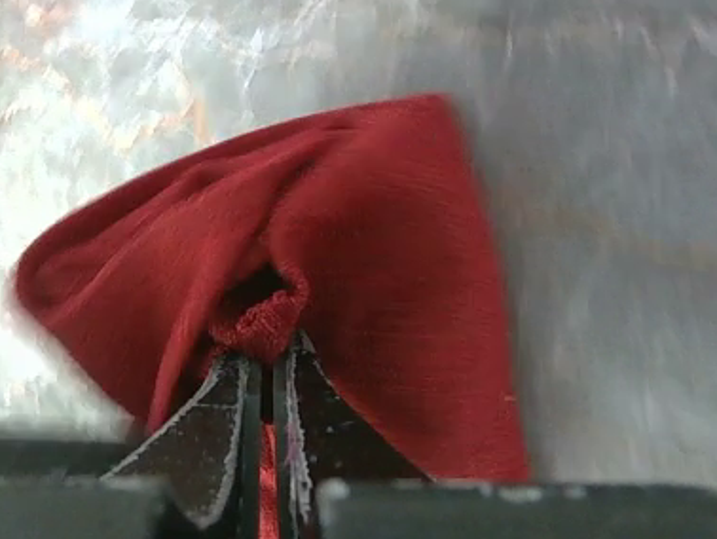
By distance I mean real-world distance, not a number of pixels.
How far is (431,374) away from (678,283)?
0.134 ft

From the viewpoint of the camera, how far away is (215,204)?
0.12 meters

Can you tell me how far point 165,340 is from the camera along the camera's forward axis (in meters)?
0.13

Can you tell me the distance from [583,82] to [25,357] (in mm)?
243

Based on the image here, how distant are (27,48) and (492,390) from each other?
0.595ft

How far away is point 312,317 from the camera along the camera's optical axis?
0.13 metres

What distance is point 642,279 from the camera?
4.87 inches

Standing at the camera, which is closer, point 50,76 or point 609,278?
point 609,278

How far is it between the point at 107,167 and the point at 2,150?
0.219 feet

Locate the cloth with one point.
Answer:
(342, 259)

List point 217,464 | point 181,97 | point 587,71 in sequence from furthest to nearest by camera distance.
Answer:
point 181,97, point 587,71, point 217,464

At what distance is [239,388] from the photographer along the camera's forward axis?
0.355 ft

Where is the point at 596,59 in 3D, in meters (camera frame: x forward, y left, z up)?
(0.118, -0.037, 0.033)

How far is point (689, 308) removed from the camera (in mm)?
120

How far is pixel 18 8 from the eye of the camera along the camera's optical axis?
8.66 inches

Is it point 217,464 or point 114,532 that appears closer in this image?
point 114,532

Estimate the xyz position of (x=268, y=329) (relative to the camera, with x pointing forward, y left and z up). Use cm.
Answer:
(12.3, 1.5, -1.0)

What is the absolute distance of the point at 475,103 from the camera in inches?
5.23
